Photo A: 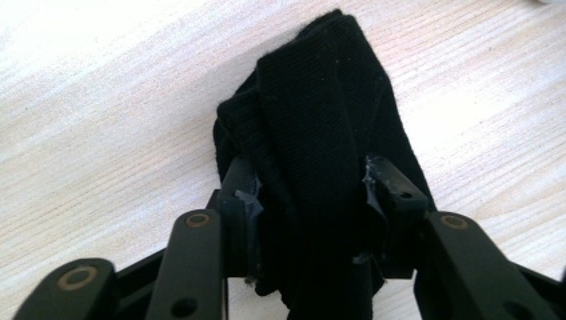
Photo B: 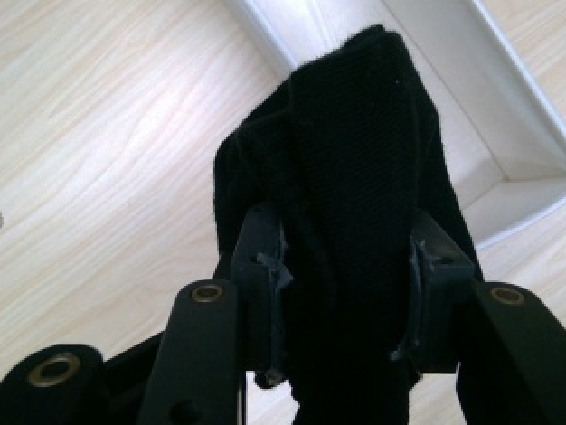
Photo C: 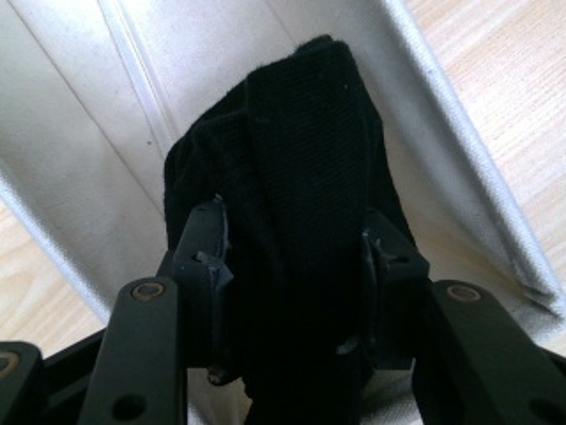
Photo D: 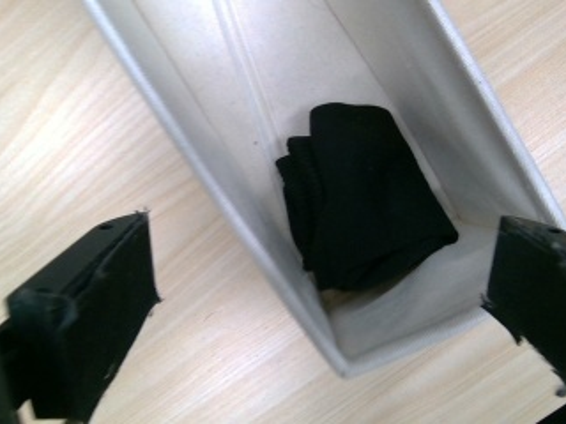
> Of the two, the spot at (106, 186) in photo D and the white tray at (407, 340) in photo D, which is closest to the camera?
The white tray at (407, 340) in photo D
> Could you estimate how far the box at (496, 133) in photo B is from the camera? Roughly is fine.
27 centimetres
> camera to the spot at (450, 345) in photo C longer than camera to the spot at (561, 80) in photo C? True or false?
False
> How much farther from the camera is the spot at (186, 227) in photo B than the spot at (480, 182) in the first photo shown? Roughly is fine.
21 centimetres
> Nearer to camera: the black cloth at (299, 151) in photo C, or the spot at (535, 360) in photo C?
The spot at (535, 360) in photo C
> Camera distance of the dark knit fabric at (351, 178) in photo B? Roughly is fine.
8 centimetres
